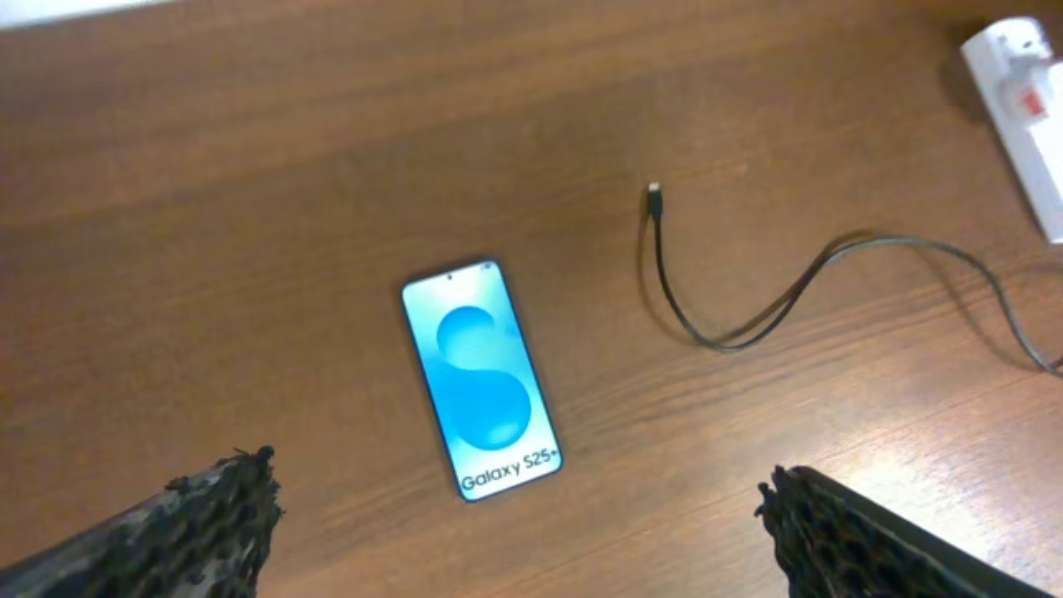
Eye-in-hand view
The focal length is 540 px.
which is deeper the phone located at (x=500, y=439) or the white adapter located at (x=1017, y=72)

the white adapter

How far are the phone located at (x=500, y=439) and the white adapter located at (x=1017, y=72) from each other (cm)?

55.5 centimetres

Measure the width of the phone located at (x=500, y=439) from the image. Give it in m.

0.073 metres

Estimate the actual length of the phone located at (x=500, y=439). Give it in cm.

15.7 centimetres

